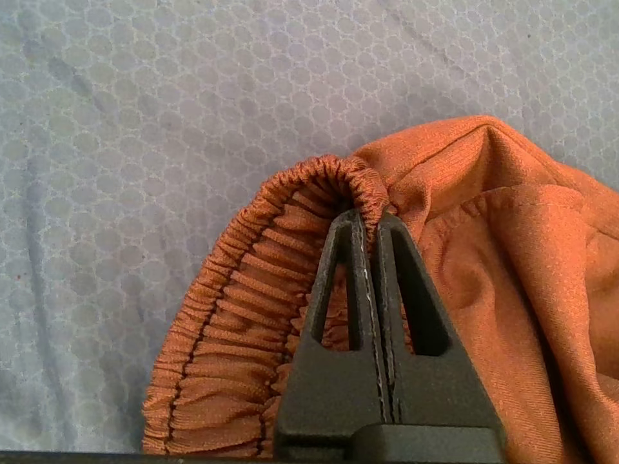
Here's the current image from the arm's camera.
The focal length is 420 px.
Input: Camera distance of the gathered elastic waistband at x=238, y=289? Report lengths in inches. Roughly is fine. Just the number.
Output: 5
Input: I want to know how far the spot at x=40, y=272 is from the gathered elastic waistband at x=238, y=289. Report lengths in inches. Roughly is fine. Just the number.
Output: 2
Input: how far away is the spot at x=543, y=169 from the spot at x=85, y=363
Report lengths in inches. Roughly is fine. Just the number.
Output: 6
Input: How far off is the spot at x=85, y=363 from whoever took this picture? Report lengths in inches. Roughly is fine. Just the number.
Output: 5
